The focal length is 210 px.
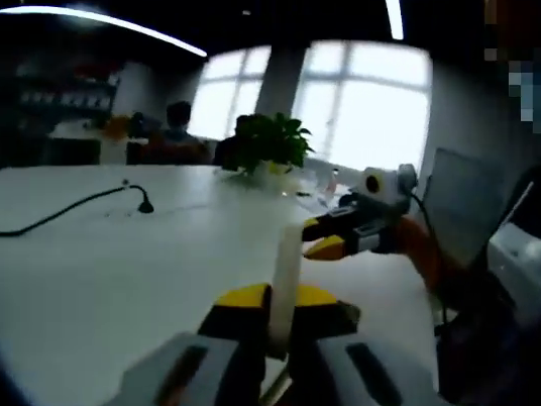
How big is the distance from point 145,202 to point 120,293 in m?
0.270

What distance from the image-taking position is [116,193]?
0.417 metres

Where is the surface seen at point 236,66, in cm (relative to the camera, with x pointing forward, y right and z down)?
(301.4, -59.7, -230.4)

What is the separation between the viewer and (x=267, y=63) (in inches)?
106.61

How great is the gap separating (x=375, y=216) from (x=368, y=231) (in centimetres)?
5.1

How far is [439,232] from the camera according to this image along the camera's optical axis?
1694mm

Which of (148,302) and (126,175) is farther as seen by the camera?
(126,175)

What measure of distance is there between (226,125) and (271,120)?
8.237 ft

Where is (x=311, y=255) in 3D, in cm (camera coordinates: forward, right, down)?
(22.6, 4.5, 5.8)

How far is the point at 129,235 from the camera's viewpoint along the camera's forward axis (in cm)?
26.9

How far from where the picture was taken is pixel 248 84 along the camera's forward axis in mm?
2916

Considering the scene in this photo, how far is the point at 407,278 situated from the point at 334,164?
2234 millimetres

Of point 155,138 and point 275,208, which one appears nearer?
point 275,208

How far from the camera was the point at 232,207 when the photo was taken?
1.757 ft

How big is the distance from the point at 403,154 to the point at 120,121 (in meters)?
3.399

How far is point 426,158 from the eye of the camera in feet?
5.973

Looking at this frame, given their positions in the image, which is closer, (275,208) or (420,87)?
(275,208)

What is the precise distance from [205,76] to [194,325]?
4.273 m

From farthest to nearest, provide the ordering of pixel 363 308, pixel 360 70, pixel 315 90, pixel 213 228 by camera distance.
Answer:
pixel 315 90 → pixel 360 70 → pixel 213 228 → pixel 363 308

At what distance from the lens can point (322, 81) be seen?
235.5cm

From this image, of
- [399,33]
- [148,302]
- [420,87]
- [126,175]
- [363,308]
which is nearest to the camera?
[148,302]

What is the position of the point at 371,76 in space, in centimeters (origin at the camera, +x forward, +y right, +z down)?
(201.5, 123.0, -152.8)

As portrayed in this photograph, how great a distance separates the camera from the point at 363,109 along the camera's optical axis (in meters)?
2.137
